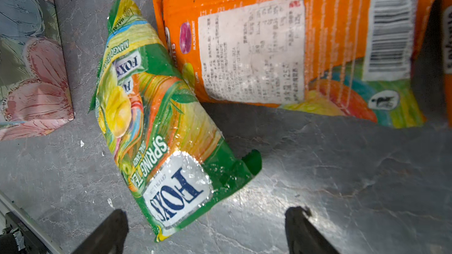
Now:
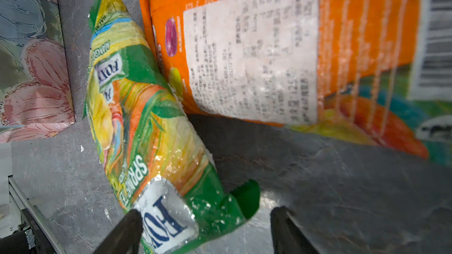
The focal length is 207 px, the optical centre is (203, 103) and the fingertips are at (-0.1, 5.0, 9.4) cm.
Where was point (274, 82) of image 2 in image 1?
[272, 72]
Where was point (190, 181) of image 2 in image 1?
[206, 152]
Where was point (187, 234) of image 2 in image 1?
[202, 197]
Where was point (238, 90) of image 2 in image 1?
[244, 79]
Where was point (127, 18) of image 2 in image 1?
[143, 21]
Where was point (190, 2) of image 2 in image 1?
[204, 10]
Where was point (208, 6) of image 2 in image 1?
[220, 14]
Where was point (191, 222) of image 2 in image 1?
[206, 186]
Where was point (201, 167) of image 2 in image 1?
[215, 141]
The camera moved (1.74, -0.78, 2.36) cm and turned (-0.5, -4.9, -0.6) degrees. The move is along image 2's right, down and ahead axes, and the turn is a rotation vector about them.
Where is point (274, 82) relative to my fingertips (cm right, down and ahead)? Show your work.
Match in image 1: (272, 72)
Lens distortion: small
With the camera's turn undone = (272, 72) rotated by (0.5, 4.9, 0.6) degrees = (293, 70)
Shift in x = 293 - 274 = 19 px
Pixels from centre = 293 - 203 = 90 px
Depth = (focal length * move right - pixels from centre * move ahead) / shift = (207 * 1.74 - 90 * 2.36) / 19 = (360.18 - 212.4) / 19 = 147.78 / 19 = 7.8 cm
Right of the camera = (x - centre x) * depth / focal length = (274 - 203) * 7.8 / 207 = 2.7 cm
Down from the camera = (y - centre y) * depth / focal length = (82 - 103) * 7.8 / 207 = -0.8 cm
From the fingertips = (right, down, depth) - fingertips = (2.7, -0.8, 7.8) - (-0.1, 5.0, 9.4) = (2.8, -5.8, -1.6) cm
Between the fingers? no
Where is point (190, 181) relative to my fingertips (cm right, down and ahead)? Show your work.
Match in image 1: (206, 152)
Lens distortion: small
With the camera's turn undone = (206, 152) rotated by (0.5, 4.9, 0.6) degrees = (223, 150)
Shift in x = 223 - 190 = 33 px
Pixels from centre = 223 - 203 = 20 px
Depth = (focal length * move right - pixels from centre * move ahead) / shift = (207 * 1.74 - 20 * 2.36) / 33 = (360.18 - 47.2) / 33 = 312.98 / 33 = 9.5 cm
Right of the camera ~ -0.6 cm
Down from the camera ~ 3.4 cm
From the fingertips = (right, down, depth) - fingertips = (-0.6, 3.4, 9.5) - (-0.1, 5.0, 9.4) = (-0.5, -1.6, 0.1) cm
Between the fingers? maybe
